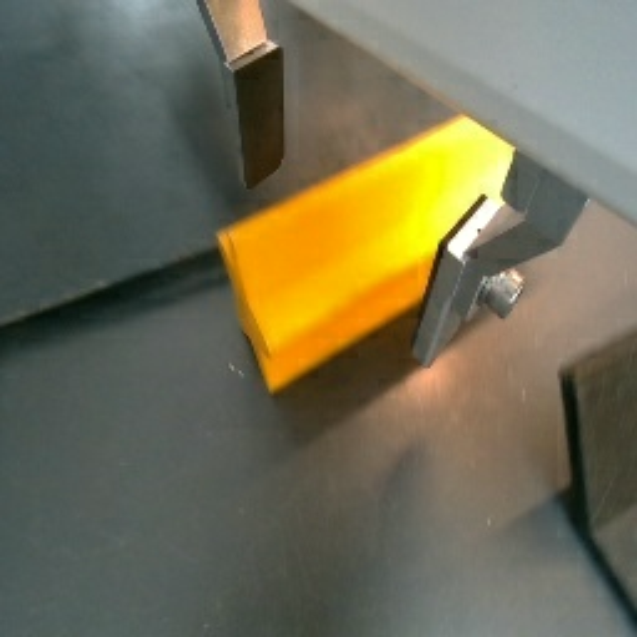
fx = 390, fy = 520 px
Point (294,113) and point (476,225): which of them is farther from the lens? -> point (294,113)
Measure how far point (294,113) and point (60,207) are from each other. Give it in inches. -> 4.7
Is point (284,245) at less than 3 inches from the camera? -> Nope
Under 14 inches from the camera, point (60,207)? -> Yep
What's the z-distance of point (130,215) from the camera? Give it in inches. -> 7.3
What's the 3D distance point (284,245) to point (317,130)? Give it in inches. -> 3.3
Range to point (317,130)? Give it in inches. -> 8.1
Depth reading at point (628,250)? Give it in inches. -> 7.7
